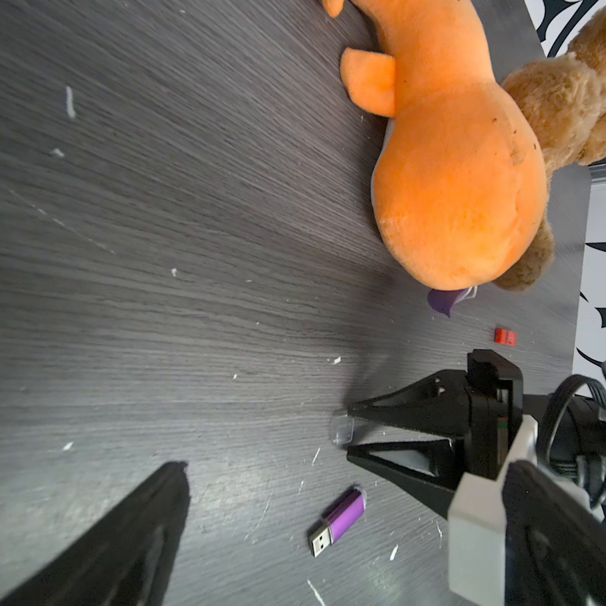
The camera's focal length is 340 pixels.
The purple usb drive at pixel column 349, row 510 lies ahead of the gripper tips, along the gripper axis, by 7.9 cm.
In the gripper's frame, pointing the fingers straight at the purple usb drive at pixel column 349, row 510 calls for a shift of 0.6 cm right and 13.7 cm down.
